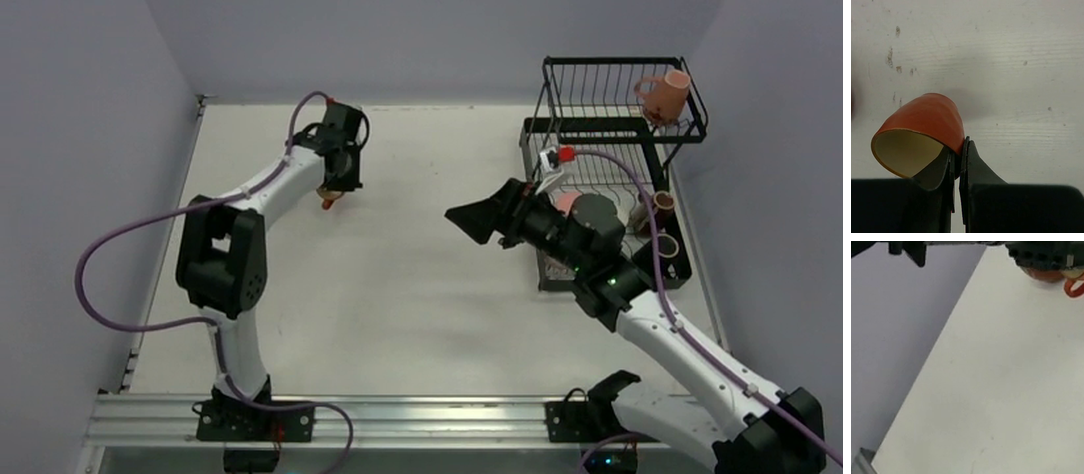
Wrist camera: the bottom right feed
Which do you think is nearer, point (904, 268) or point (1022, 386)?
point (1022, 386)

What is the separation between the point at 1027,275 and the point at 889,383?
328mm

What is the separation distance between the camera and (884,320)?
786 millimetres

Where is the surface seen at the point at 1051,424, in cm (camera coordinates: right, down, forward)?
(9.6, 7.6, 49.7)

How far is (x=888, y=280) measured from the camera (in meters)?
0.773

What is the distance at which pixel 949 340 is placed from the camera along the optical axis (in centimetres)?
75.6

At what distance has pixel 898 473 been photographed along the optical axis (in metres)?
0.703

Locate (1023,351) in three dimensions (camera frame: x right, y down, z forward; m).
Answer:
(0.075, -0.007, 0.591)

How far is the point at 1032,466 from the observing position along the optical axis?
49.1cm

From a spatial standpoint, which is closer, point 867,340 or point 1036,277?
point 1036,277

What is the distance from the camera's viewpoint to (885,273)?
0.767m

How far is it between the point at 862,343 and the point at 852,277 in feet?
0.374

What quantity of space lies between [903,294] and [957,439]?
300 millimetres

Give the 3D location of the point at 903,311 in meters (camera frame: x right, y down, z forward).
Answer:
(-0.114, -0.081, 0.799)

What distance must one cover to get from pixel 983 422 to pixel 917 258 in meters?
0.315

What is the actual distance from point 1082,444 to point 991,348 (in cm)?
24.0

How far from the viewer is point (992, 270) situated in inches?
29.31

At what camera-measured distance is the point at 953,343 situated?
739 millimetres

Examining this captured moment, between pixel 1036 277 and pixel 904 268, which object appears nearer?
pixel 1036 277

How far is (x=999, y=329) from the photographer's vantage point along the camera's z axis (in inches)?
25.93

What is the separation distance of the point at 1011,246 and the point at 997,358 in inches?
10.00
